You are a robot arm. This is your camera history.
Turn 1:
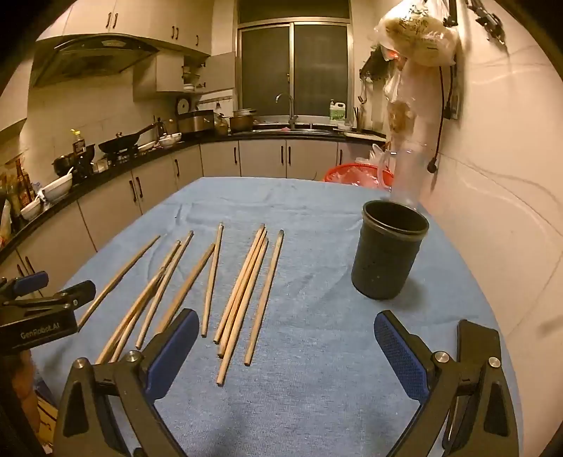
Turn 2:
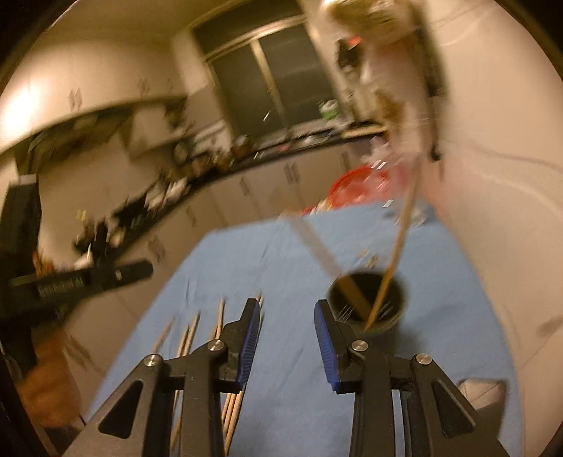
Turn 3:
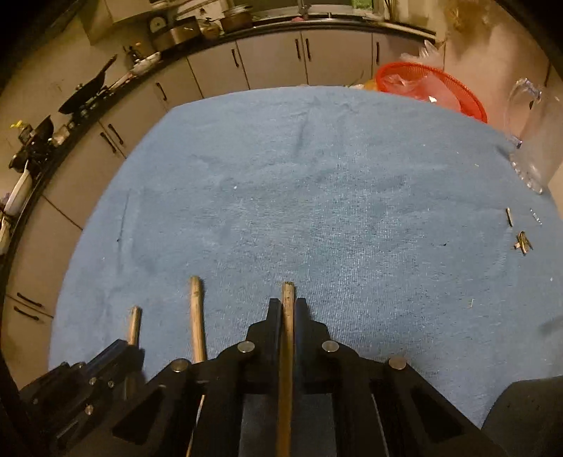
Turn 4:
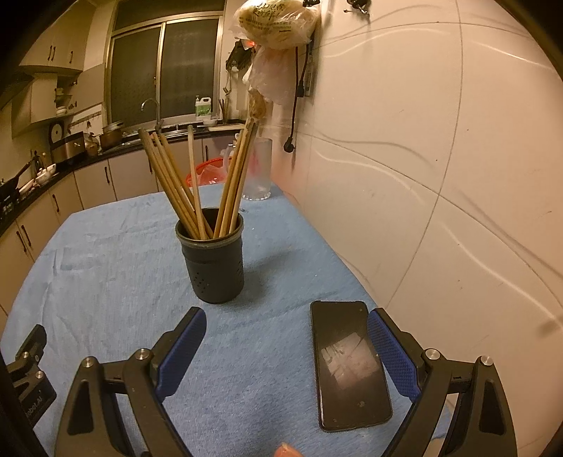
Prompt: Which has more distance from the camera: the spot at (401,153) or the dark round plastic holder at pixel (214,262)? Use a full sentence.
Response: As for the dark round plastic holder at pixel (214,262) and the spot at (401,153), the farther away is the spot at (401,153).

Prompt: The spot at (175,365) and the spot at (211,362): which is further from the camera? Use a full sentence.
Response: Of the spot at (175,365) and the spot at (211,362), the one sitting further away is the spot at (211,362).

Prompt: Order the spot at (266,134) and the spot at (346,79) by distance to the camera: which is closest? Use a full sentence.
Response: Checking the spot at (266,134) against the spot at (346,79), the one with less depth is the spot at (346,79).

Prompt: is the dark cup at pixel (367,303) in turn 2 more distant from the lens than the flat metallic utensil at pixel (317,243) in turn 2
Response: no

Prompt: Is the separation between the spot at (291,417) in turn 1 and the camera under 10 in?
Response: yes

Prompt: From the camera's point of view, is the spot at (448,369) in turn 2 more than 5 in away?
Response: yes

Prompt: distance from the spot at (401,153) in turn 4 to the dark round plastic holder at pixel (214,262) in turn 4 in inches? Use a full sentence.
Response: distance from the spot at (401,153) in turn 4 to the dark round plastic holder at pixel (214,262) in turn 4 is roughly 13.5 in

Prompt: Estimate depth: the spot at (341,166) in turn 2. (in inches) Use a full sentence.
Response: The spot at (341,166) in turn 2 lies at roughly 53.9 in from the camera.

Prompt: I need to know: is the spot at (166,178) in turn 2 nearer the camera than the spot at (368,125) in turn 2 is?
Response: no

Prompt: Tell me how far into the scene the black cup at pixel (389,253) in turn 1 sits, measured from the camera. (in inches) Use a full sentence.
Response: The black cup at pixel (389,253) in turn 1 lies at roughly 8.2 in from the camera.

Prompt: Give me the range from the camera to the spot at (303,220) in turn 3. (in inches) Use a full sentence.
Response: The camera sees the spot at (303,220) in turn 3 at a depth of 6.0 in.

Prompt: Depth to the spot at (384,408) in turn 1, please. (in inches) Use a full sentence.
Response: The camera sees the spot at (384,408) in turn 1 at a depth of 5.3 in.

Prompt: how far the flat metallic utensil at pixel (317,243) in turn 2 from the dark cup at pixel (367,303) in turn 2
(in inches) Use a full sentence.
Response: The distance separating the flat metallic utensil at pixel (317,243) in turn 2 and the dark cup at pixel (367,303) in turn 2 is roughly 10.5 in.

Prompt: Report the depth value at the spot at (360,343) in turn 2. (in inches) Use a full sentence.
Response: The estimated depth of the spot at (360,343) in turn 2 from the camera is 3.1 in.

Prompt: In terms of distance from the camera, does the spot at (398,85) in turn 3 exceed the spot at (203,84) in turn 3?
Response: no

